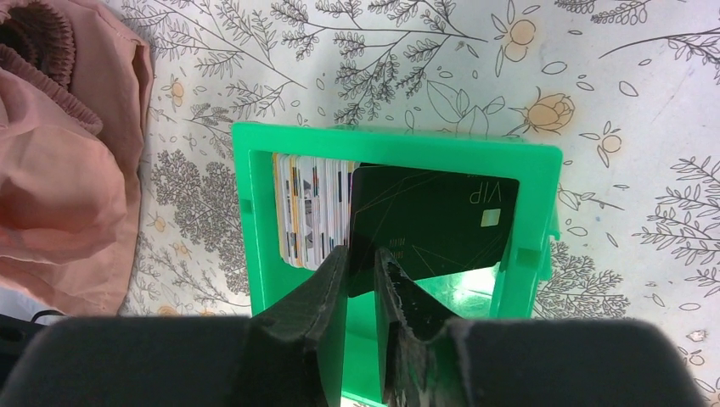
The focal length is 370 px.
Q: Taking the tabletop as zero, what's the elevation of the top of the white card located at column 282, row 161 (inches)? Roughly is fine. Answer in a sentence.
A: The top of the white card located at column 282, row 161 is 3 inches above the tabletop.
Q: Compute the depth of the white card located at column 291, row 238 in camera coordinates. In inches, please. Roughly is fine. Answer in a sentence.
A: The scene depth at the white card located at column 291, row 238 is 6 inches.
